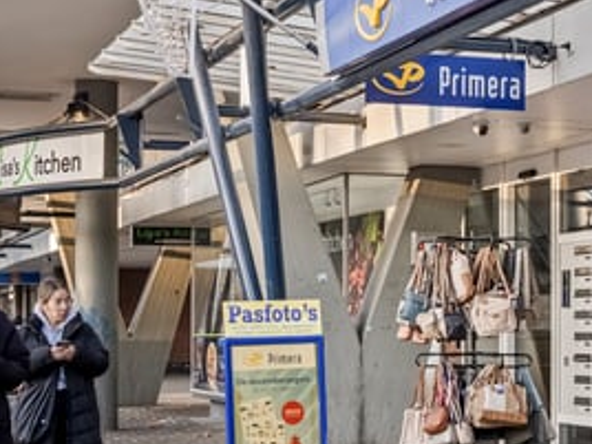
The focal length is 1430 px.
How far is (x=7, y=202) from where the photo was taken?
16771 mm

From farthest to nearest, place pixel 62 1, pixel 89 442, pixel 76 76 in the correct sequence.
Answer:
pixel 76 76 > pixel 62 1 > pixel 89 442

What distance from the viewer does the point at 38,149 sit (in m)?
13.6

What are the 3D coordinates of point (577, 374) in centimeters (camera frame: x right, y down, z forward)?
(263, 142, 1317)

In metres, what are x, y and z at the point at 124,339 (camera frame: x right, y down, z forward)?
(-2.74, 1.88, 22.98)

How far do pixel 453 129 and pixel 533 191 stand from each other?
209 cm

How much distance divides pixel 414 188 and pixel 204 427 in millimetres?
5248

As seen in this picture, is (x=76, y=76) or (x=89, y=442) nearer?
(x=89, y=442)

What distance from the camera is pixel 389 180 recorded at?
53.2 feet

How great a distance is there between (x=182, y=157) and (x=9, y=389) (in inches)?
184

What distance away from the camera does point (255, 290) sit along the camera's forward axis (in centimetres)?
1034

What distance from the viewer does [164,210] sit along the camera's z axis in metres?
22.7

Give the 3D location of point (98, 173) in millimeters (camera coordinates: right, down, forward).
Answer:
(-1827, -447, 13346)

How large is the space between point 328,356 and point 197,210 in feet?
27.3

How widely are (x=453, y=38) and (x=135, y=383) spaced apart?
16807 mm

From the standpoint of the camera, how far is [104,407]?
1766cm

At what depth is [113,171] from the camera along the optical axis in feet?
47.2

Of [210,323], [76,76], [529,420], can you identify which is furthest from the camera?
[210,323]

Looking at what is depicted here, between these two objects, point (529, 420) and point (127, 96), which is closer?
point (529, 420)

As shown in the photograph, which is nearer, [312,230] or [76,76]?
[312,230]

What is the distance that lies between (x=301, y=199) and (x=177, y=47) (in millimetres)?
3637

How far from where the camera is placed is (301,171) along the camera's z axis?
16.0 metres

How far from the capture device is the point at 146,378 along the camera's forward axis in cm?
2302
